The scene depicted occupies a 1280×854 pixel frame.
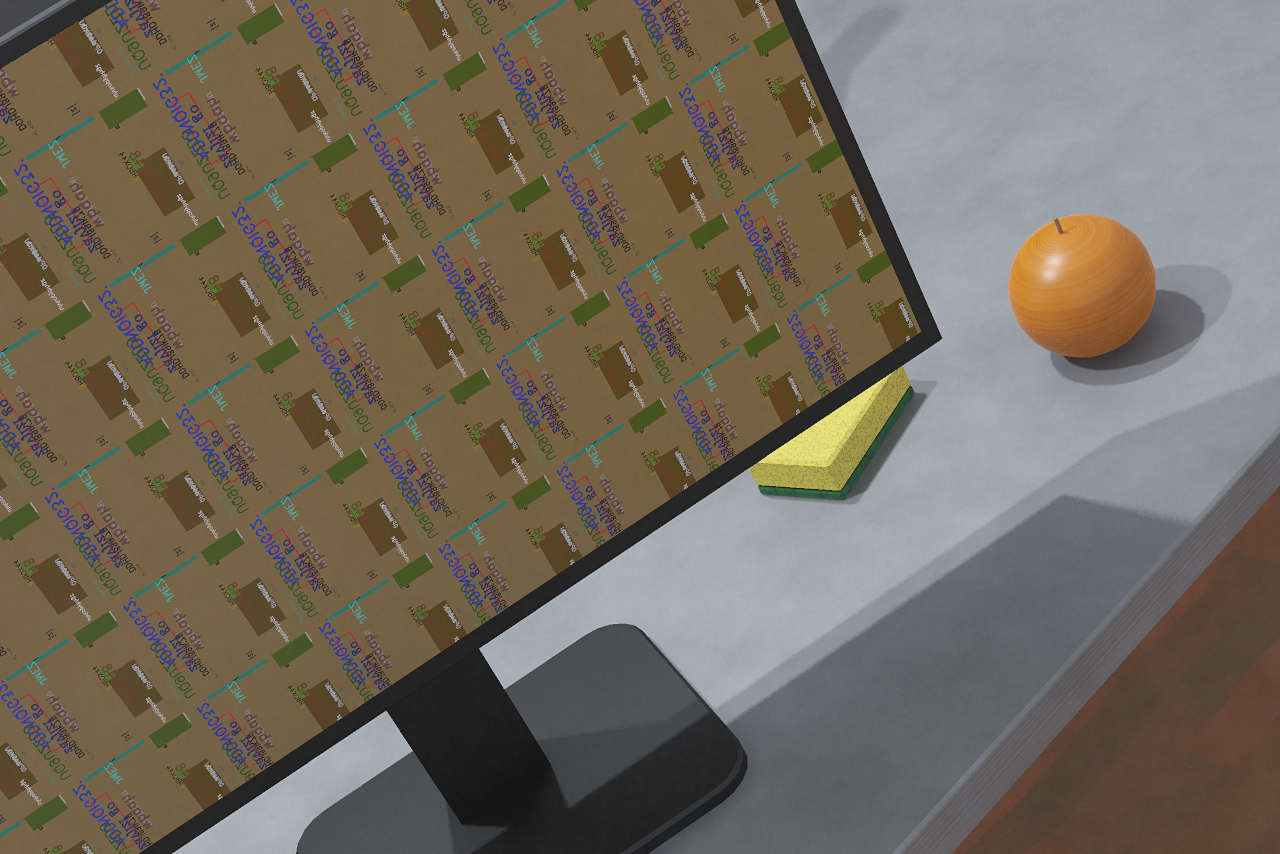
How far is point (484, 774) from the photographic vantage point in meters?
1.273

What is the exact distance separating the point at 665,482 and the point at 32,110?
36.8 cm

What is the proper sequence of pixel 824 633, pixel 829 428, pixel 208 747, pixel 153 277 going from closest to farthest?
pixel 153 277 → pixel 208 747 → pixel 824 633 → pixel 829 428

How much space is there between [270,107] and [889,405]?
46.1 centimetres

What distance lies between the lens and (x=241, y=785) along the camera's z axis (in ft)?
3.955

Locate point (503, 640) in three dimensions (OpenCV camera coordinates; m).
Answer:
(-0.077, 0.120, 1.405)

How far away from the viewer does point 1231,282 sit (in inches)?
54.41

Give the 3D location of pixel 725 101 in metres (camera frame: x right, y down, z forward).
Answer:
(0.040, -0.152, 1.165)

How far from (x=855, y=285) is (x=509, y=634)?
1.021ft

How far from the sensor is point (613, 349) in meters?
1.194

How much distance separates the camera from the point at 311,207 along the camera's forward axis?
1.102 m

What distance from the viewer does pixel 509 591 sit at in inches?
48.17

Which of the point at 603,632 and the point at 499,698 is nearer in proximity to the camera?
the point at 499,698

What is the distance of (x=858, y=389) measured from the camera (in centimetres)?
126.2

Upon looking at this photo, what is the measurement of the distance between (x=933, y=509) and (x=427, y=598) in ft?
0.962

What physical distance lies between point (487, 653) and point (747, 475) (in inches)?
7.09

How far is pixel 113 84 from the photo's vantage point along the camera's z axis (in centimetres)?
104.5

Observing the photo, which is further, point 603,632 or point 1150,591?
point 603,632

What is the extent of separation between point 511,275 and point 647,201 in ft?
0.242

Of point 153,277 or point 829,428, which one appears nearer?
point 153,277

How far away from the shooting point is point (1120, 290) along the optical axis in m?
1.336

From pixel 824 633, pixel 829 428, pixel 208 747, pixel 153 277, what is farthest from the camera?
pixel 829 428

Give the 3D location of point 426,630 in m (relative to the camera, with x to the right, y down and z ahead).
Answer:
(-0.104, 0.099, 1.213)
